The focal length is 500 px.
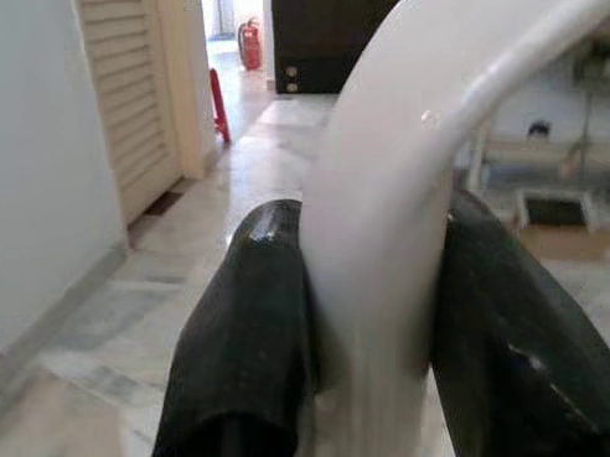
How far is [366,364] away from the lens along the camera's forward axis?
73 millimetres

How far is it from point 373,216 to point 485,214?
23 millimetres

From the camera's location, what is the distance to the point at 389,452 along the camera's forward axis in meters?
0.089

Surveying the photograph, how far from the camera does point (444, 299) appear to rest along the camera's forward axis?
2.67 inches

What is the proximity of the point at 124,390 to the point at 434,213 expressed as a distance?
47.51 inches

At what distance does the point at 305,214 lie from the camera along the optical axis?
0.230 ft

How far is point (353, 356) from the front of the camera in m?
0.072

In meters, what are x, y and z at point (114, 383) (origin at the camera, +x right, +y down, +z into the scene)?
(-0.437, 0.356, 1.151)

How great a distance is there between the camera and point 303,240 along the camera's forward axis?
0.071 metres

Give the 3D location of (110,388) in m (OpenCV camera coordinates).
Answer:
(-0.440, 0.362, 1.136)

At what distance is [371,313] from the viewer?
6.7cm

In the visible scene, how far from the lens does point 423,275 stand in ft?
0.216

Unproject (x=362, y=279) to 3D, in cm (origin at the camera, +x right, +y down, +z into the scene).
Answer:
(0.7, 0.7, 6.5)

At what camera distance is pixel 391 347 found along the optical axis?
7.2cm
